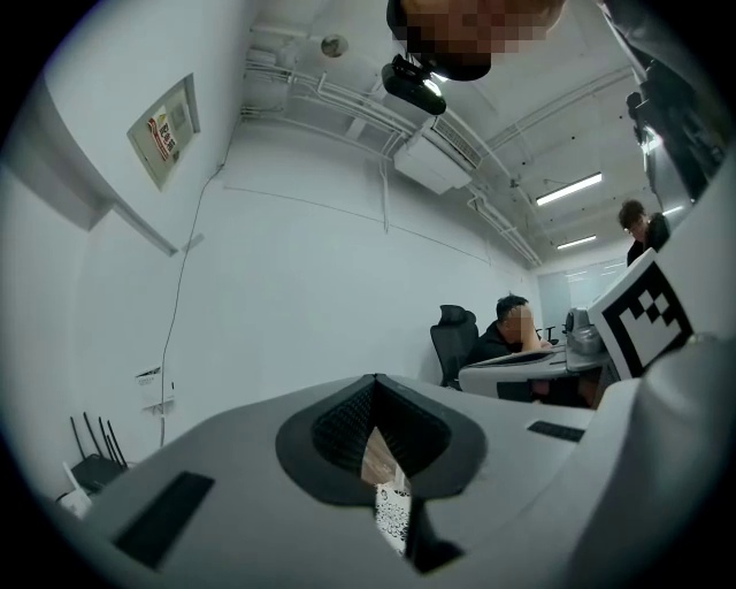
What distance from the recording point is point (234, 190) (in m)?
1.05

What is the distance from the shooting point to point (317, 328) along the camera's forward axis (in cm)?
127.4

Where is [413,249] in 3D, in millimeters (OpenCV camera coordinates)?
(484, -491, 1879)

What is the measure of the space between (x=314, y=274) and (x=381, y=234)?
79.6cm

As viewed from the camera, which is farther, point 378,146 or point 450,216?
point 450,216

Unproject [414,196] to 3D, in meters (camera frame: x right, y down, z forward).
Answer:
(0.570, -1.244, 2.027)

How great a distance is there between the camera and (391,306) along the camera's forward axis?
163.0cm

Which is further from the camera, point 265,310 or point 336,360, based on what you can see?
point 336,360

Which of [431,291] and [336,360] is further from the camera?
[431,291]

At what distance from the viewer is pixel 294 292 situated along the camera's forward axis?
1228 mm

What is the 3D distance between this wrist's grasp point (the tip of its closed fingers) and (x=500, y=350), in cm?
99.3

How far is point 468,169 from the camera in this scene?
1643 millimetres

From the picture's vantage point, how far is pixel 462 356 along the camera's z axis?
1.28 m

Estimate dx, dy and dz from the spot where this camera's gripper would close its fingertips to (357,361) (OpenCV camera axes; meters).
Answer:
(-0.117, 0.522, 1.277)

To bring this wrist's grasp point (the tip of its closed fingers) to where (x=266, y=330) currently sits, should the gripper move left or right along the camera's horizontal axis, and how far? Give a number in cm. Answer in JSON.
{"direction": "left", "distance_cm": 73.3}

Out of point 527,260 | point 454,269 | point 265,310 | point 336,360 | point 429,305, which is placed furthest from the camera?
point 527,260

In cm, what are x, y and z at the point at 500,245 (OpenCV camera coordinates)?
(292.0, -105.9, 328.2)

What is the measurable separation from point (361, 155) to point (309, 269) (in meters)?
1.49

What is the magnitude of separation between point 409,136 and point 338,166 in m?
0.85

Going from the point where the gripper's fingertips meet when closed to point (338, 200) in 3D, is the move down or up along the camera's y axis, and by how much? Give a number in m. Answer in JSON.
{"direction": "up", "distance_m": 0.916}

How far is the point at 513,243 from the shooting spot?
121.70 inches

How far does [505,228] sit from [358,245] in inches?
114.23

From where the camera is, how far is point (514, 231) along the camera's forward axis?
8.764 feet

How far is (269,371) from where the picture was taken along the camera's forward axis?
1.06 m

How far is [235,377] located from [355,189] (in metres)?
1.93

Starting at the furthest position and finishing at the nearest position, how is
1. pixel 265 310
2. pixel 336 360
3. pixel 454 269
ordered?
pixel 454 269 → pixel 336 360 → pixel 265 310

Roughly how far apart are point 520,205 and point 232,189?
15.624ft
